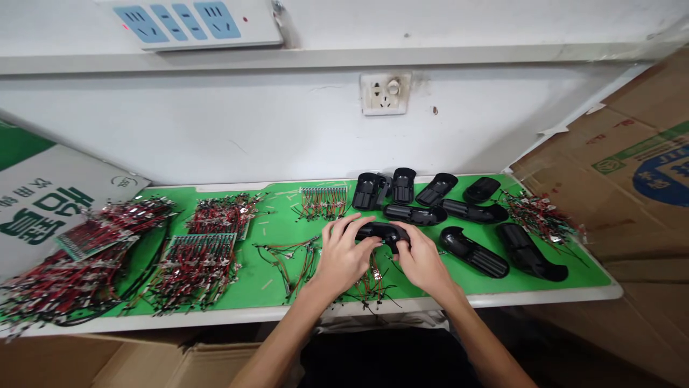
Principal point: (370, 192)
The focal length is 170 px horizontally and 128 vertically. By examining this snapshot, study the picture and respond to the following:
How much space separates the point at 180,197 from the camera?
1.529 ft

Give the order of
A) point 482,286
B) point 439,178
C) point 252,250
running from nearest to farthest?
point 482,286 → point 252,250 → point 439,178

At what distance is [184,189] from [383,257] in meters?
0.613

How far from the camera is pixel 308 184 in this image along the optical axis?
0.480 metres

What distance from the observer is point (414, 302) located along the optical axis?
296 millimetres

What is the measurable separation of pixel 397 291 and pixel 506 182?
1.542ft

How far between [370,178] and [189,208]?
18.84 inches

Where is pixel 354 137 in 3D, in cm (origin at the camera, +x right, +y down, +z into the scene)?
(-3.8, -16.9, 39.4)

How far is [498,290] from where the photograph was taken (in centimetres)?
30.8

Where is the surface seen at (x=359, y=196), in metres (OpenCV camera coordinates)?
(-0.028, 0.012, 0.424)

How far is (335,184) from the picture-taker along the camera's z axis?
1.577ft

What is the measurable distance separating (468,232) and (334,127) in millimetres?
428

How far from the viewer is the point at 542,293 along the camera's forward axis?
0.309m

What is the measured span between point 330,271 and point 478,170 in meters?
0.535

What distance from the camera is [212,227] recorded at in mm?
383

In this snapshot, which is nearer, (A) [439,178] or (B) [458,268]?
(B) [458,268]

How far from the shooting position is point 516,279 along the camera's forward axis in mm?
316

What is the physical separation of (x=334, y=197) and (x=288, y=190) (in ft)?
0.455

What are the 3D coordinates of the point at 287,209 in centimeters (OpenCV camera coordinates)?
(-21.3, 5.6, 43.0)

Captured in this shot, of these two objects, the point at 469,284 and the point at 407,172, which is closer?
the point at 469,284

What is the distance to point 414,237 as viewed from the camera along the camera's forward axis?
28.2cm

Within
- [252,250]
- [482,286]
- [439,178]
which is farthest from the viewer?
[439,178]
